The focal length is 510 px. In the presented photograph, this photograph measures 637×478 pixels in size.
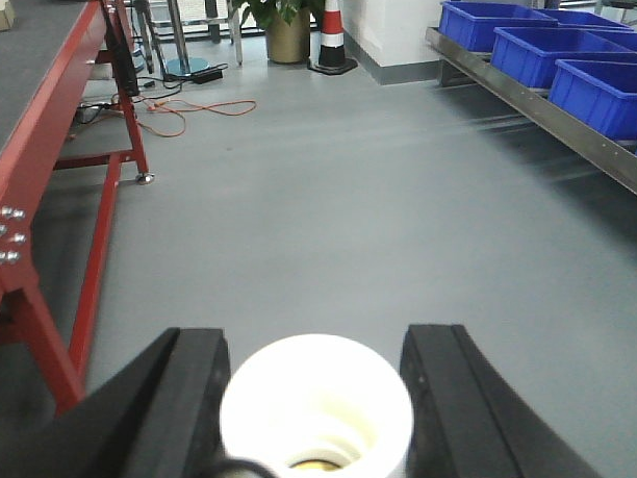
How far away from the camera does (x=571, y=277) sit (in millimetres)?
1706

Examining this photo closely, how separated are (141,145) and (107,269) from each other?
0.590 meters

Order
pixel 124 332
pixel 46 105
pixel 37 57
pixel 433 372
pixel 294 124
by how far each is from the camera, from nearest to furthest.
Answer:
pixel 433 372 → pixel 46 105 → pixel 37 57 → pixel 124 332 → pixel 294 124

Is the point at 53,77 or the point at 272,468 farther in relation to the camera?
the point at 53,77

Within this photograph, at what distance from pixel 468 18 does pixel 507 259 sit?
119.1cm

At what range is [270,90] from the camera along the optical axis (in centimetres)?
289.2

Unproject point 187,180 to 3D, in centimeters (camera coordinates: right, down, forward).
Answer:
(-56.0, -25.0, 218.1)

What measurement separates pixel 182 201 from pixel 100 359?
2.526ft

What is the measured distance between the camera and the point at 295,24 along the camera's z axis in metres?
3.036

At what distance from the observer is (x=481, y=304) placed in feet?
5.293

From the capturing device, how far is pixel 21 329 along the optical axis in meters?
0.848

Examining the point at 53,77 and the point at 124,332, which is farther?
the point at 124,332

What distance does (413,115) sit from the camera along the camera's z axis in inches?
102.66

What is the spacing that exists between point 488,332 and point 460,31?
152.5cm

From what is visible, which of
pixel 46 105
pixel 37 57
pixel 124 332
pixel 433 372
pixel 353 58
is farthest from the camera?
pixel 353 58

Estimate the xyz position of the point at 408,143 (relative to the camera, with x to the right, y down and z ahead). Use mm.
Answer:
(419, -447, 2388)

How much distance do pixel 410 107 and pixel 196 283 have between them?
5.117ft

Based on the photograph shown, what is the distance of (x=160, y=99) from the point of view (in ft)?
9.217

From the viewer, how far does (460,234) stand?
73.70 inches

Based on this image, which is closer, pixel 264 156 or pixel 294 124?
pixel 264 156

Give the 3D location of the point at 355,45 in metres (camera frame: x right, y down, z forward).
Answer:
(0.232, -1.219, 3.191)

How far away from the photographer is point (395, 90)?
2862 millimetres

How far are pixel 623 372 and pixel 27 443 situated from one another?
1.631 m
